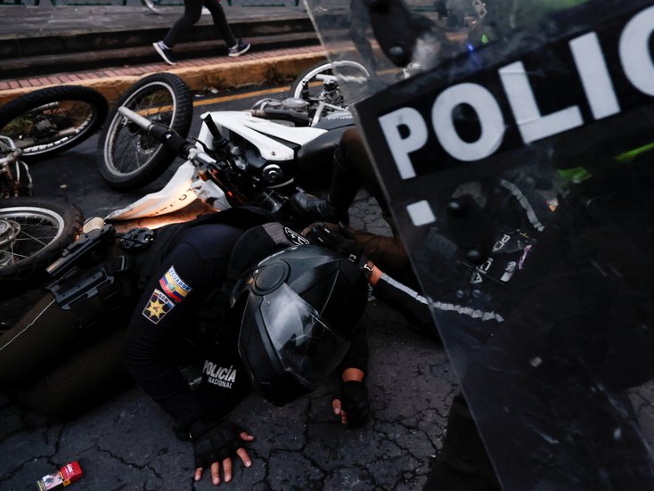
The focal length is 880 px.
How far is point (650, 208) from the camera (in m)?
1.173
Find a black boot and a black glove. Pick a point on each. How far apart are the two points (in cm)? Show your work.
Black boot: pixel (335, 198), depth ≈ 239.4 cm
Black glove: pixel (338, 241), depth ≈ 218.1 cm
Gap across the image ≈ 11.5 cm
Depth gap = 239.4 − 218.1 = 21.3 cm
Distance = √(gap across the image² + depth gap²) = √(11.5² + 21.3²) = 24.2 cm
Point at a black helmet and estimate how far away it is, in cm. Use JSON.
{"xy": [298, 318], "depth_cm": 172.8}
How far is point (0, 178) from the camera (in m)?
2.596
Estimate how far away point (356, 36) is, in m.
1.203
